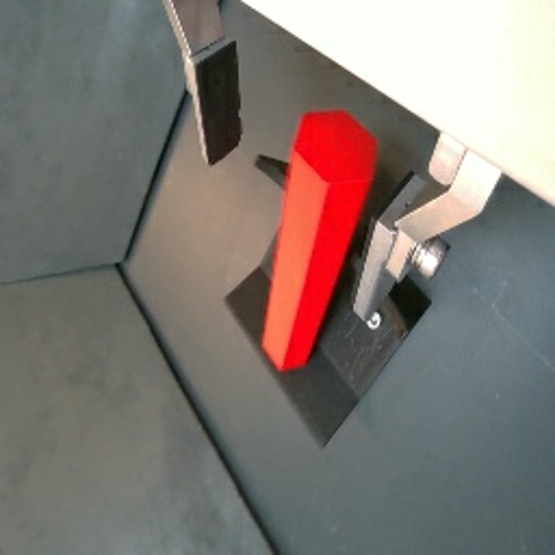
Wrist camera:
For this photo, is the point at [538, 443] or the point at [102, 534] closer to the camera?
point at [538, 443]

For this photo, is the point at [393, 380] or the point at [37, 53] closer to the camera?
point at [393, 380]

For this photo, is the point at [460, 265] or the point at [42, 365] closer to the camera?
point at [460, 265]

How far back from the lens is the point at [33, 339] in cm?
39.4

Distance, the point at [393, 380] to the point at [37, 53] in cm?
38.7

